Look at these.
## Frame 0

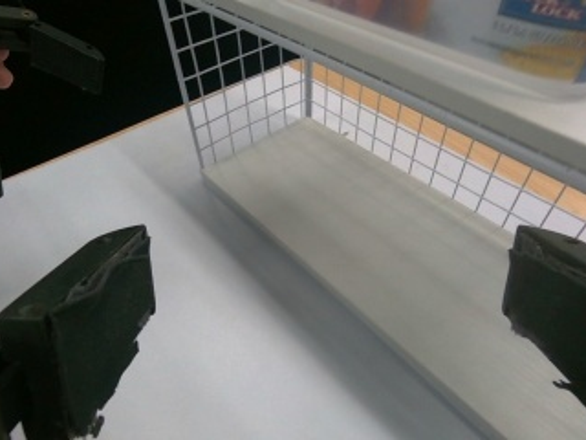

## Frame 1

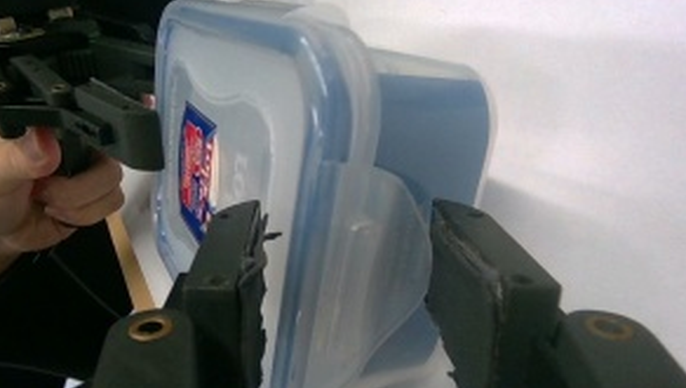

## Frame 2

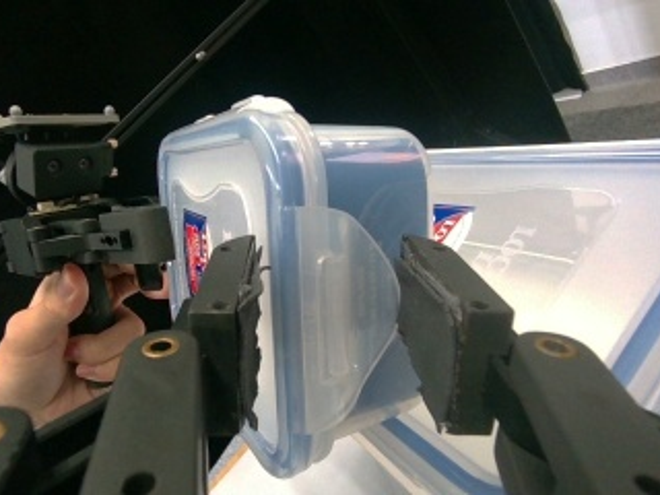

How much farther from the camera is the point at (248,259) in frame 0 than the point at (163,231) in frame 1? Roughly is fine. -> 16 centimeters
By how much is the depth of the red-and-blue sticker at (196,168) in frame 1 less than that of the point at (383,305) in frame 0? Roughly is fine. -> 14 centimeters
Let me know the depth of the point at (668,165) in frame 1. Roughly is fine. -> 12 centimeters
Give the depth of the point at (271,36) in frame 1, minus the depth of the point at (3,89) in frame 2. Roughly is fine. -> -86 centimeters
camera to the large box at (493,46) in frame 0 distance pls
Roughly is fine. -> 15 centimeters
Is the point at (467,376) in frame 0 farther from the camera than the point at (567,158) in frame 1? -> Yep
